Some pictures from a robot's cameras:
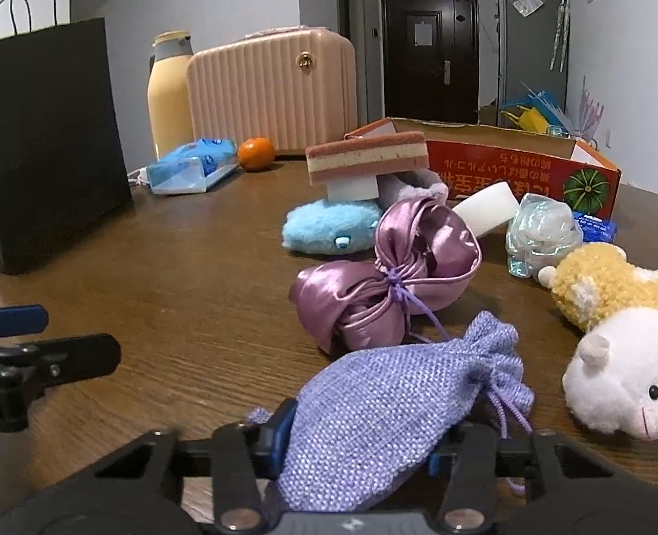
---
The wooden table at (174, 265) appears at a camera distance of 336 millimeters.
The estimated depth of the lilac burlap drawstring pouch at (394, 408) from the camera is 100 millimeters.
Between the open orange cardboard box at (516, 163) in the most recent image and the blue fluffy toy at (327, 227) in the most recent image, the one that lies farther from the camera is the open orange cardboard box.
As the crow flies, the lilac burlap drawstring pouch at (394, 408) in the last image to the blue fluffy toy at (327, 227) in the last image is 216 millimeters.
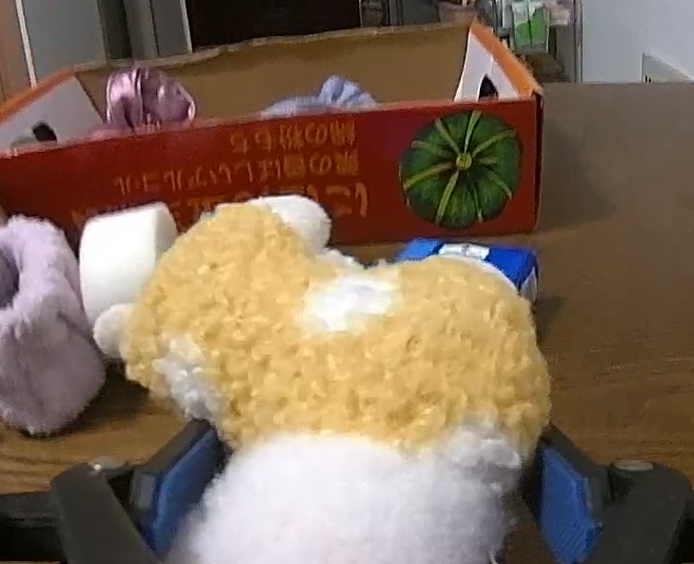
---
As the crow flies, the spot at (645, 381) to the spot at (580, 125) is 305 millimeters.
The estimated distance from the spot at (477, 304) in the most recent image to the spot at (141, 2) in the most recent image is 4224 millimeters.
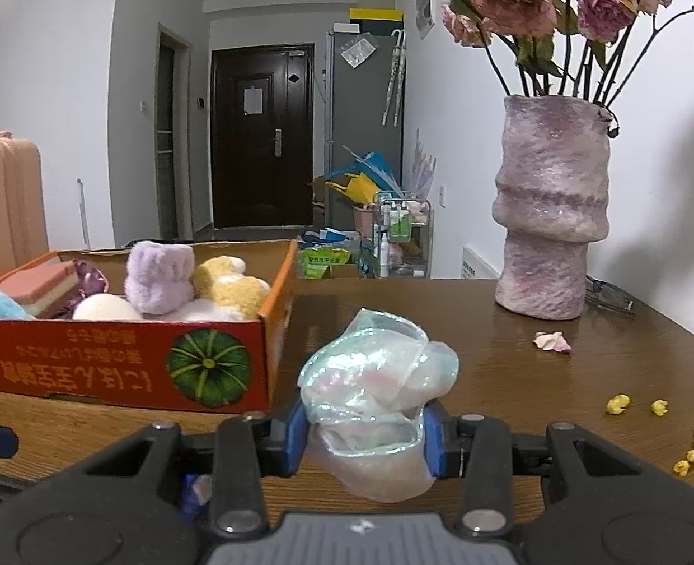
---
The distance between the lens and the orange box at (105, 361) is 255 millimeters.
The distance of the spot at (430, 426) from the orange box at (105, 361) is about 241 millimeters.
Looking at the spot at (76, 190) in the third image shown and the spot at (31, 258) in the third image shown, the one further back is the spot at (76, 190) in the third image shown.
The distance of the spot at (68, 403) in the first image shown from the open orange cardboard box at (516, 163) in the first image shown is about 464 millimeters.
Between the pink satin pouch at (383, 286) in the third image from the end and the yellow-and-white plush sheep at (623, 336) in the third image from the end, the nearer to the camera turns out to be the yellow-and-white plush sheep.
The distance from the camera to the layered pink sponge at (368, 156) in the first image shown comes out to 304 millimeters.
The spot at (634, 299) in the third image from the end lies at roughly 157 millimeters from the camera.
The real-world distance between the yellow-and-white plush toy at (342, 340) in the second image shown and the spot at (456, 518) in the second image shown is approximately 36 millimeters.
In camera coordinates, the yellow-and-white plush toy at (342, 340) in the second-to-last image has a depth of 123 millimeters.
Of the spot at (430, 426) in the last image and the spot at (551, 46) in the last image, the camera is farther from the spot at (551, 46) in the last image.
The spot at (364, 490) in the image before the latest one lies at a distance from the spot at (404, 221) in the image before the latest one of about 252 millimeters.
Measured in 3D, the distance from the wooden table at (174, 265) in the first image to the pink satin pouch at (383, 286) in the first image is 217 millimeters.
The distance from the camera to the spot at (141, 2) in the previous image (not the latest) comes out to 3817 millimeters.
